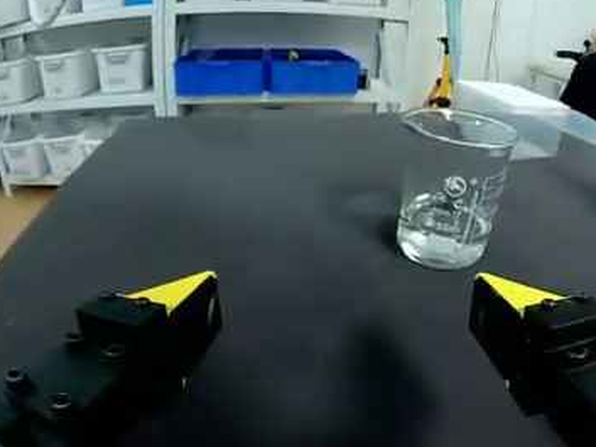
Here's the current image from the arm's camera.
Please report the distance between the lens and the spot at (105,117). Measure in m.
1.77 m.

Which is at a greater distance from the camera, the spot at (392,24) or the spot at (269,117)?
The spot at (392,24).

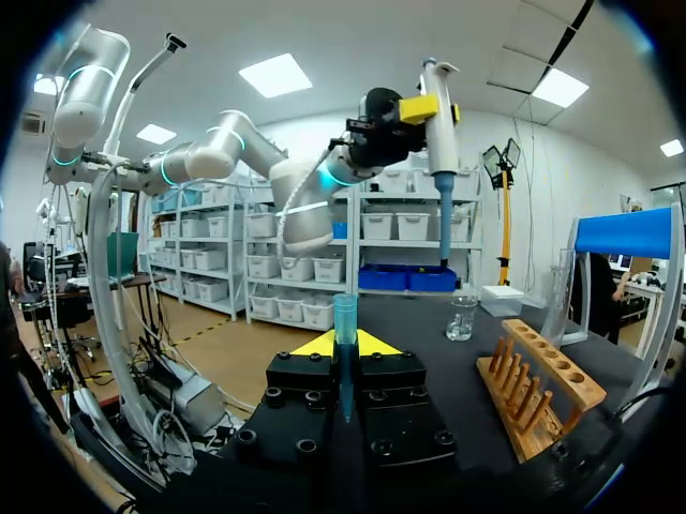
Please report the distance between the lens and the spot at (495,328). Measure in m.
0.45 m.

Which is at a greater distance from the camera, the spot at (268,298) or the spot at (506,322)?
The spot at (268,298).

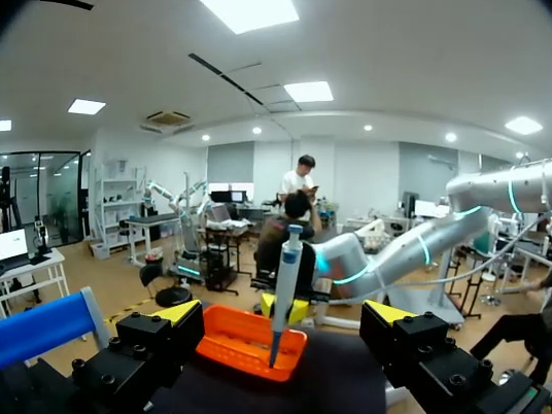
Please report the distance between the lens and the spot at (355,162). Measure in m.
4.91 m.

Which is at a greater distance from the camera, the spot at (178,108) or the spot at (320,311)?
The spot at (178,108).

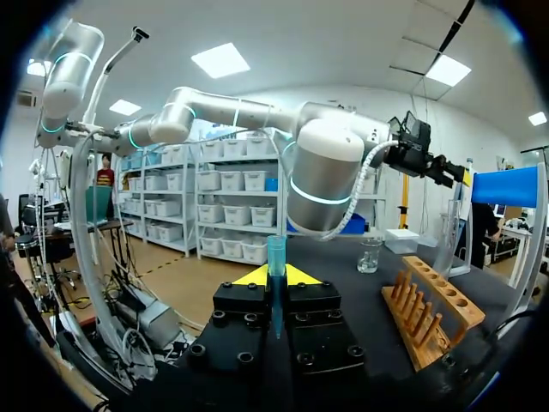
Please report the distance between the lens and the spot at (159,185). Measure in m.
2.58 m.

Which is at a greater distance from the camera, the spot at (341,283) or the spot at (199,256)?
The spot at (199,256).

